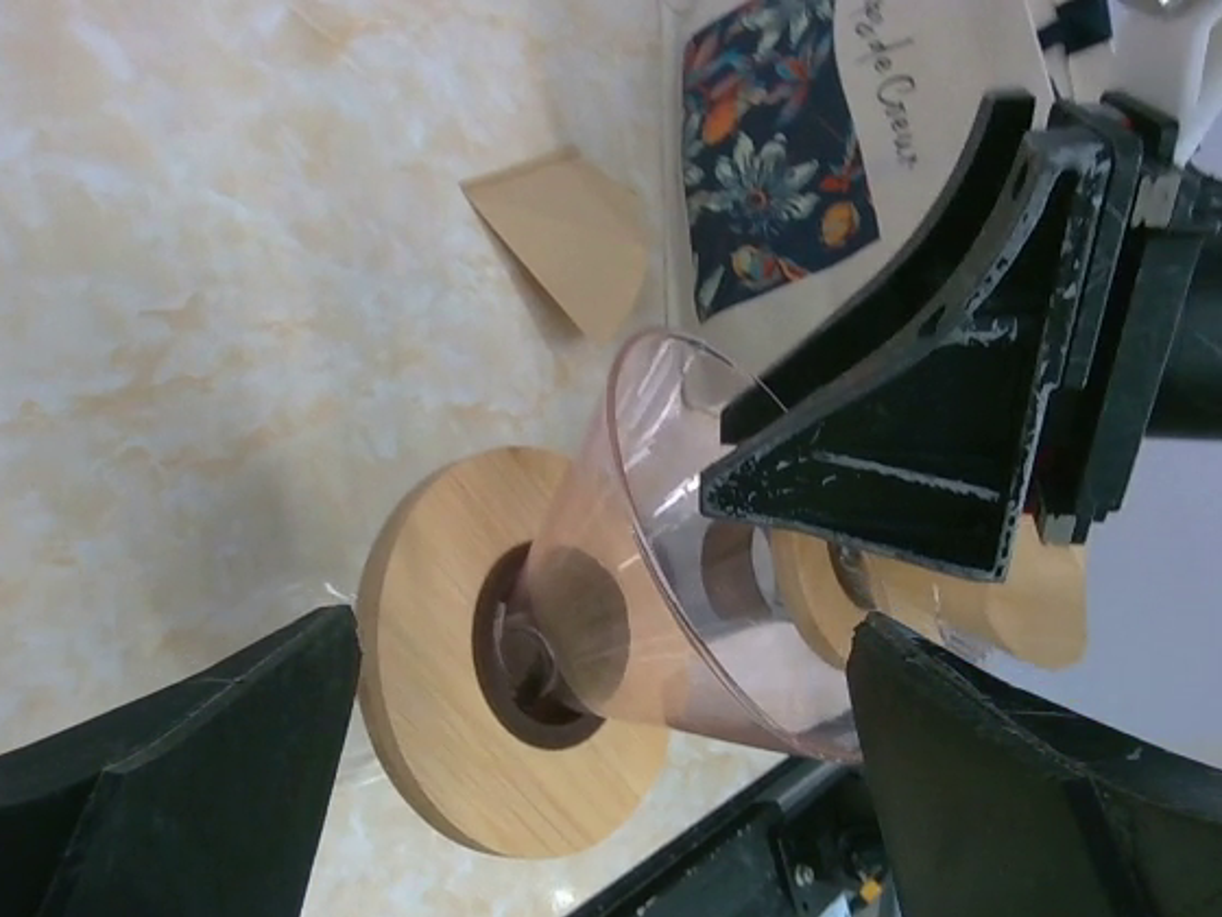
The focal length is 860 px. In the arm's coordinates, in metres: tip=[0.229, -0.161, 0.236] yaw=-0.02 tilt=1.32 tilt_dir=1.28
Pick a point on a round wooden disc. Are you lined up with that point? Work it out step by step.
Round wooden disc: pixel (500, 795)
Where the gripper would land if lowered vertically: (142, 725)
Error right in the image ≈ 0.046 m
Error up in the image ≈ -0.024 m
Image right, in the arm's axes = (cos(yaw), sin(yaw)) = (cos(-0.02), sin(-0.02)) = (1.000, -0.020)
Image up, in the arm's axes = (-sin(yaw), cos(yaw)) = (0.020, 1.000)
Move = error right * image right + error up * image up = 0.046 * (1.000, -0.020) + (-0.024) * (0.020, 1.000) = (0.046, -0.025) m
New position = tip + move = (0.229, -0.161) + (0.046, -0.025) = (0.275, -0.186) m
Length of the move = sqrt(0.046^2 + (-0.025)^2) = 0.052 m
Lined up (within 0.02 m)? 0.052 >= 0.02, so no
